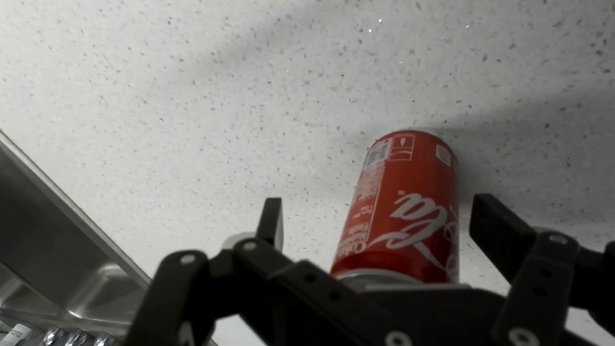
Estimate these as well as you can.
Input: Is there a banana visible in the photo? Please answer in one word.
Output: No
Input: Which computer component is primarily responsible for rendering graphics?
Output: The graphics processing unit
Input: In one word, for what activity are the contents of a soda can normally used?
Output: Drinking
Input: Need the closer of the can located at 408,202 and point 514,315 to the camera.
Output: Point 514,315.
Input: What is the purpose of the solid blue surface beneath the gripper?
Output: The surface is not solid blue; it is a pale, speckled surface.
